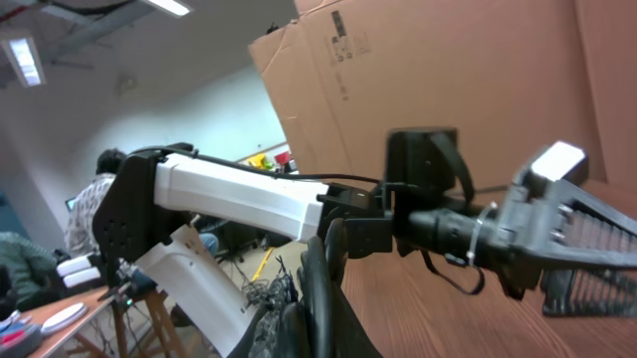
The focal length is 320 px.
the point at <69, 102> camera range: 2999 mm
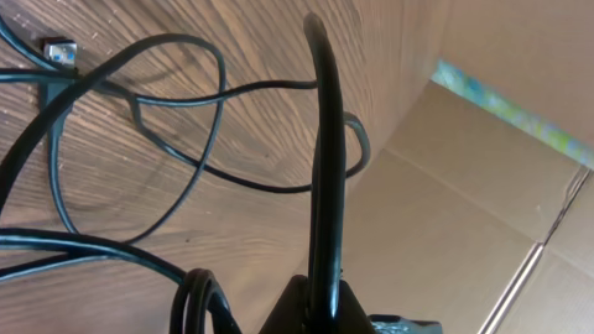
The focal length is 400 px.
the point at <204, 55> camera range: 266 mm
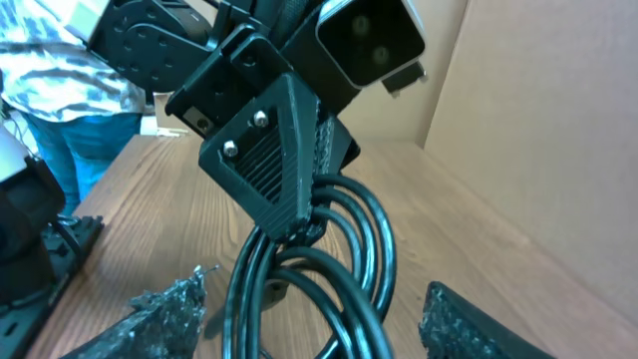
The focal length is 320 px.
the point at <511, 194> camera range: 660 mm
